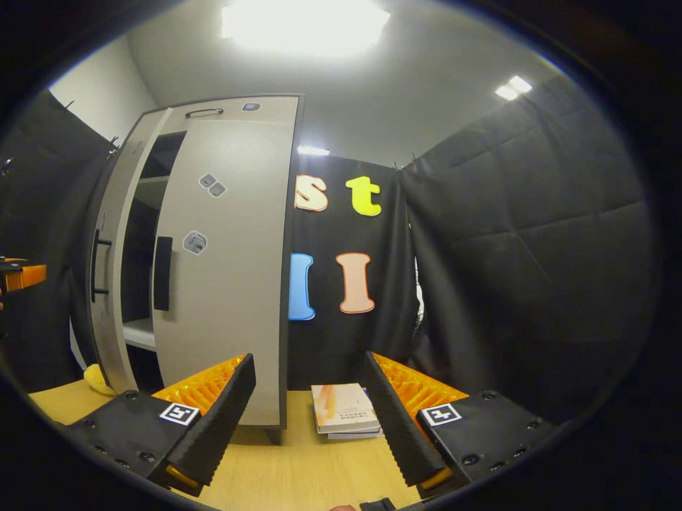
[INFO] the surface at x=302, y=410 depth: 631mm
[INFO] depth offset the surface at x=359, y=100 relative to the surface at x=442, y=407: 1291mm
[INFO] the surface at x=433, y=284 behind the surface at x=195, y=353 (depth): 629mm
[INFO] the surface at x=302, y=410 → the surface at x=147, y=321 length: 654mm
